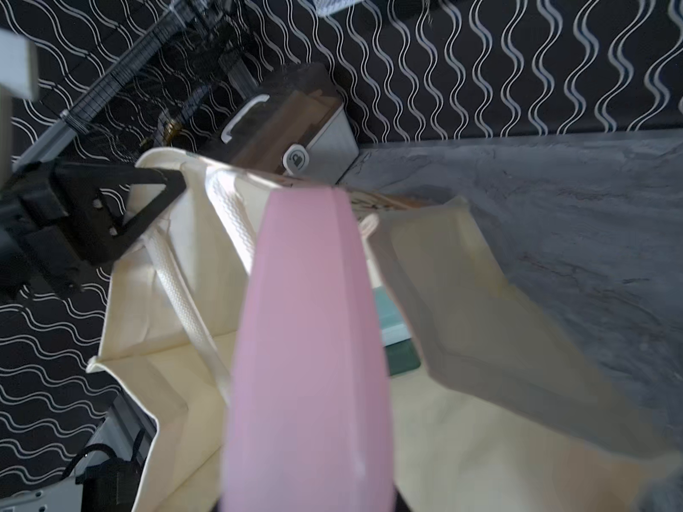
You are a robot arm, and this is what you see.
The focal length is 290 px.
Which one's further back, pixel [108, 174] or pixel [449, 155]? Answer: pixel [449, 155]
Which is the far one, pixel [176, 287] or pixel [305, 72]? Answer: pixel [305, 72]
Pixel [176, 287] from pixel [108, 174], distance in mm? Just the number. Answer: 92
How far is it from pixel [171, 128] over to pixel [157, 286] in mm? Just the number. Answer: 511
is pixel [352, 126] behind pixel [157, 286] depth-wise Answer: Yes
Range to pixel [171, 128] in mm? Just the number. Answer: 591
Judging from the image, how far is pixel [352, 126] from pixel [305, 72] in mm? Just the number. Answer: 161
